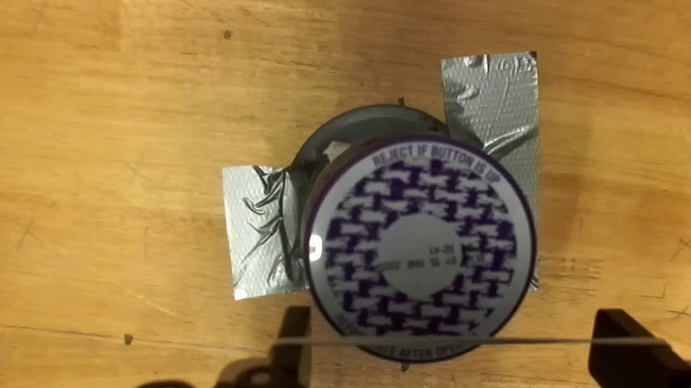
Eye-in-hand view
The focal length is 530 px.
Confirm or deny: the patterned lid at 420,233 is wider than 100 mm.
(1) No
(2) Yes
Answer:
1
